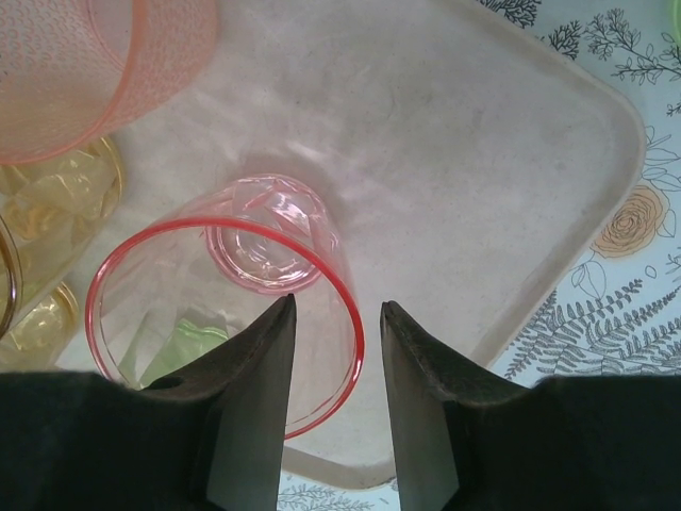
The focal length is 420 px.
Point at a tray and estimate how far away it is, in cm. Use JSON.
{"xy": [466, 159], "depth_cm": 19.1}
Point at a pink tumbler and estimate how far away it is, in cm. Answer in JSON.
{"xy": [88, 64], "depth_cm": 17.4}
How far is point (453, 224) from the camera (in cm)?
20.4
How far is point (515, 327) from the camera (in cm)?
22.1
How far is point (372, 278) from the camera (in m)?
0.217
